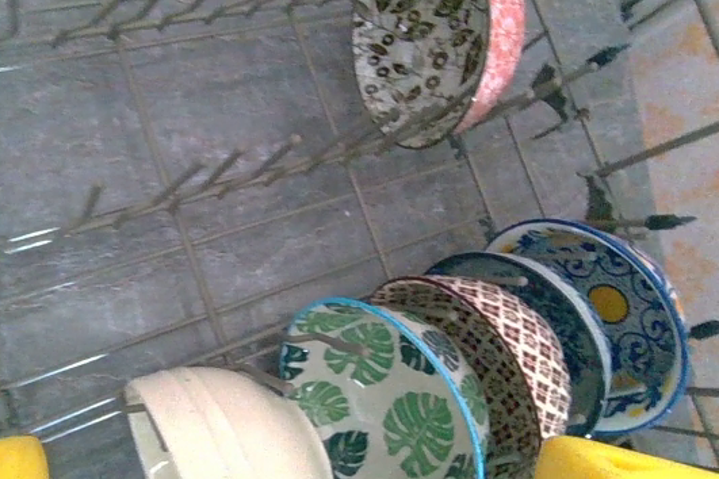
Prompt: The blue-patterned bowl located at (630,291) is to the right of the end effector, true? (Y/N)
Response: Y

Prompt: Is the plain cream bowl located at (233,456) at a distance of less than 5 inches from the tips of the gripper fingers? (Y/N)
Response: Y

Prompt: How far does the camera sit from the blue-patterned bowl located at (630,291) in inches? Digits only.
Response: 11.4

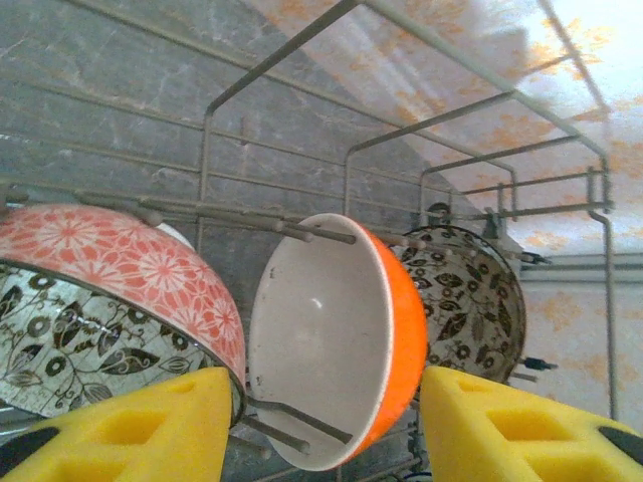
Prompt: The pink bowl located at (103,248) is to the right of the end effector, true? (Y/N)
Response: N

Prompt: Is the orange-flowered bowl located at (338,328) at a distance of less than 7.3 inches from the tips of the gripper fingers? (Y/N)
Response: Y

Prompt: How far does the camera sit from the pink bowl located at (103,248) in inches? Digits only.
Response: 4.3

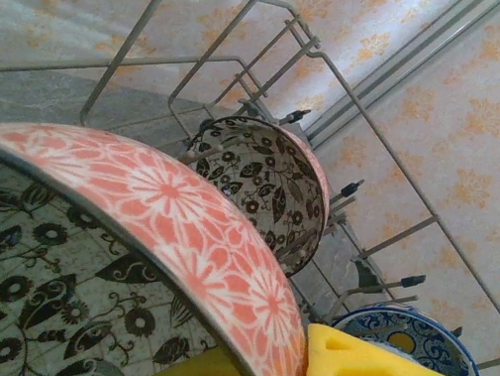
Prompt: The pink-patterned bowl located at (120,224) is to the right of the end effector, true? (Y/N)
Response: N

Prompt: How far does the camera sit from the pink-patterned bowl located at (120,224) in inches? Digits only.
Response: 2.2

